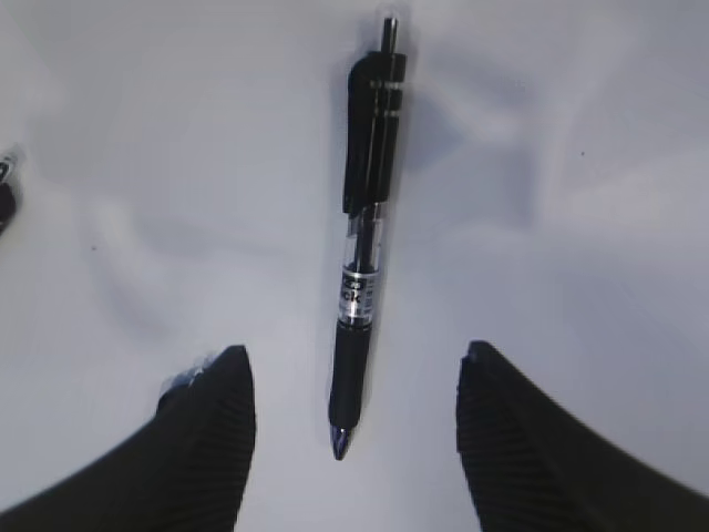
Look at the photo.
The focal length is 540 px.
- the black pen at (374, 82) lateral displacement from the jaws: right by 8 mm
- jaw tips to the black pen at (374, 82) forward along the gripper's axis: 59 mm
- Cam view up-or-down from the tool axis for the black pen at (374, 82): up
